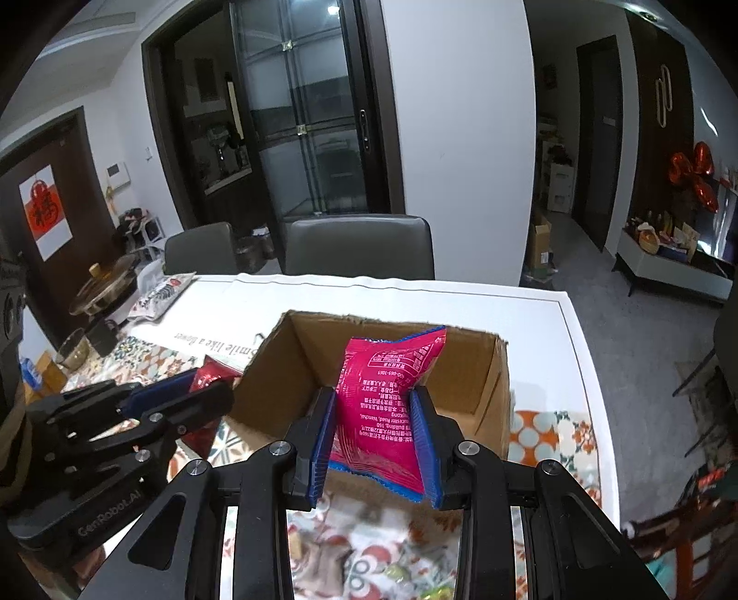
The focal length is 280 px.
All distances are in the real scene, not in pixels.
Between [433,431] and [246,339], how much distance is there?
0.51m

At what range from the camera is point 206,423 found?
11.4 centimetres

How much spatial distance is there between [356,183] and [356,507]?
1.38 meters

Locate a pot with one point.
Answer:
[104,286]

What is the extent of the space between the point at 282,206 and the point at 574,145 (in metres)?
3.10

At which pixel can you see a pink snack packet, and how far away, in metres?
(383,406), 0.106 metres

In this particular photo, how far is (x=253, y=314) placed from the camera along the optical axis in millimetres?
574

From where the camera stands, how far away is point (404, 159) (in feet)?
3.56

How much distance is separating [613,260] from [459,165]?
6.005 feet

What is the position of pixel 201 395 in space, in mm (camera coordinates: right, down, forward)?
(-84, 38, 117)

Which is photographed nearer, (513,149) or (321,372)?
(321,372)

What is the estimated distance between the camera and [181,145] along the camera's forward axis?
1353 millimetres

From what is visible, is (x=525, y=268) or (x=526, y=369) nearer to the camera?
(x=526, y=369)

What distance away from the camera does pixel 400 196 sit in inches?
47.72

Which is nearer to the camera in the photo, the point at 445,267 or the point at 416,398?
the point at 416,398

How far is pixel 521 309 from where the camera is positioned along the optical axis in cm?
48.4

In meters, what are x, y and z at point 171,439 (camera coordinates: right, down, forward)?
(-0.081, 0.049, 0.086)

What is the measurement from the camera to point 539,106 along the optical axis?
7.815 feet

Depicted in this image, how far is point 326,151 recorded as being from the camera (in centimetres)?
123.7

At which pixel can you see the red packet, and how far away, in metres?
(208,374), 0.137 metres
